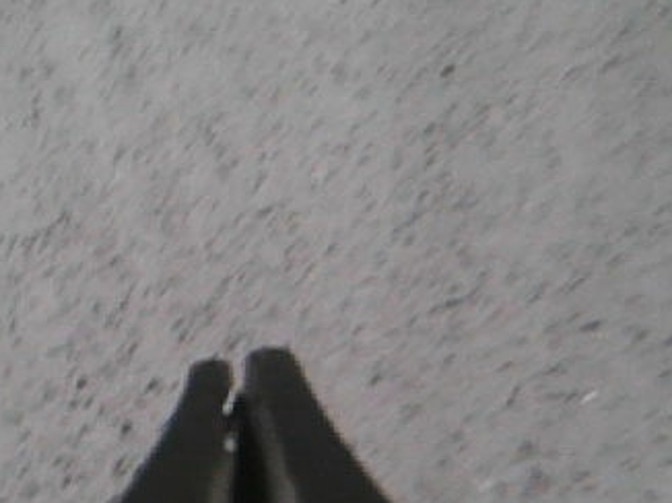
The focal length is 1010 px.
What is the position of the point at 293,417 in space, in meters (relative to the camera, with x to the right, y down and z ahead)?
(-0.004, 0.016, 0.098)

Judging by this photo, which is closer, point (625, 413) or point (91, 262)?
point (625, 413)

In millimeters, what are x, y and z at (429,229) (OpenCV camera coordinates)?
(22, -5, 238)

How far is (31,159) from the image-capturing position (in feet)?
0.83

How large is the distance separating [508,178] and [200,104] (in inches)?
3.25

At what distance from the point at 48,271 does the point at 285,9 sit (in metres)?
0.12

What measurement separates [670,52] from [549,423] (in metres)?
0.13

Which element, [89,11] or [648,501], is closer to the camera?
[648,501]

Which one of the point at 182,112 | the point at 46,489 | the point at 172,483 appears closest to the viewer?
the point at 172,483

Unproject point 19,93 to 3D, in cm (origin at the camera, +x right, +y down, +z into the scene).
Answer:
(-8.7, -4.3, 27.2)

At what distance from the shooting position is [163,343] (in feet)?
0.71

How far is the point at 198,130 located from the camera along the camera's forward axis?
0.858 ft

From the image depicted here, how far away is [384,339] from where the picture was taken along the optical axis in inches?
8.57

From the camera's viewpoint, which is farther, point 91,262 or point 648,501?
point 91,262

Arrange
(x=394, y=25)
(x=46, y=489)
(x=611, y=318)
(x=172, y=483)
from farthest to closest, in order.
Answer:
(x=394, y=25) > (x=611, y=318) > (x=46, y=489) > (x=172, y=483)

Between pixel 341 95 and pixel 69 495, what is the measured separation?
128mm

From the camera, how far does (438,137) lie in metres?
0.26

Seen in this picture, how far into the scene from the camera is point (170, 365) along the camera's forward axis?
21.2 centimetres

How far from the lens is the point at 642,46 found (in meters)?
0.28

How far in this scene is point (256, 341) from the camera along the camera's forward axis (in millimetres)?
217

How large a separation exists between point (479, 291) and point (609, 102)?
7.4 centimetres

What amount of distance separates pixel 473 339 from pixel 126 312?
0.244ft

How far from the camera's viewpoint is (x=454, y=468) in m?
0.20
